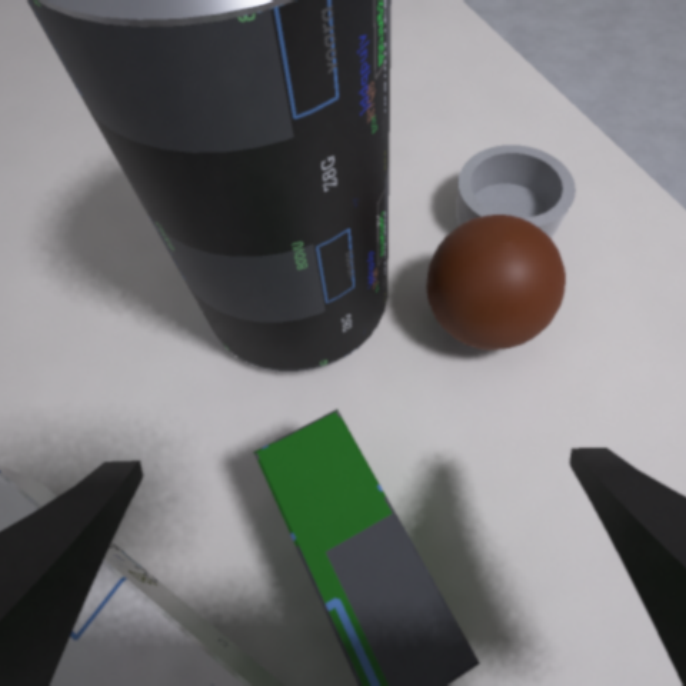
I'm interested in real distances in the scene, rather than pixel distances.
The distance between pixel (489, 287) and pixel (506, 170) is 3.3 inches.
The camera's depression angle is 60°.
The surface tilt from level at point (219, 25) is 87°.
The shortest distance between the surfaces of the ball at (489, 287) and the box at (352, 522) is 1.8 inches.
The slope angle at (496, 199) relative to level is 0°.
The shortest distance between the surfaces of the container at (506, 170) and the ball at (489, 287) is 0.3 inches.
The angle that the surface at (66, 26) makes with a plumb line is 0°.
